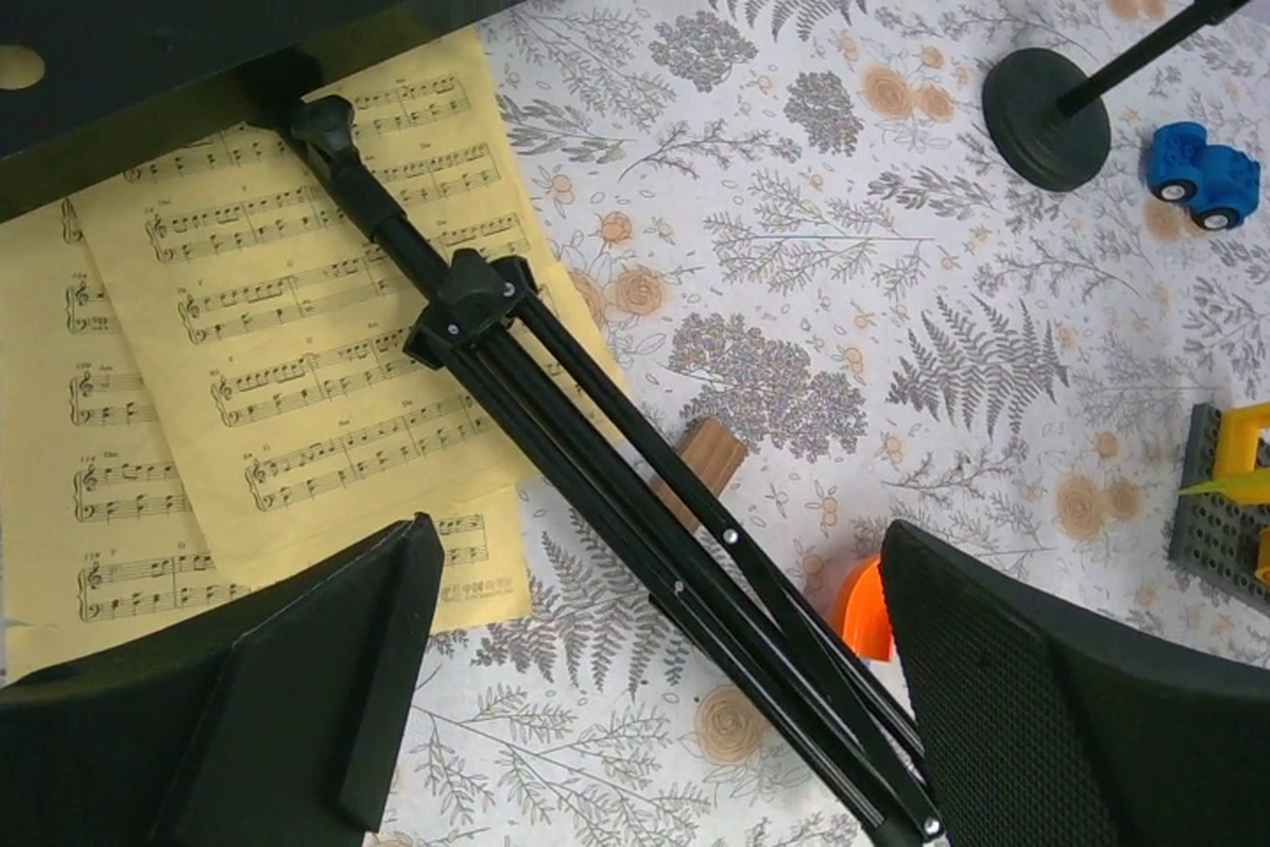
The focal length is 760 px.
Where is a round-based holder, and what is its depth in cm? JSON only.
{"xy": [1055, 145], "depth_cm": 55.2}
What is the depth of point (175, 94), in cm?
27.0
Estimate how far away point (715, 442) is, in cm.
40.9
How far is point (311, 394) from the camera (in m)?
0.355
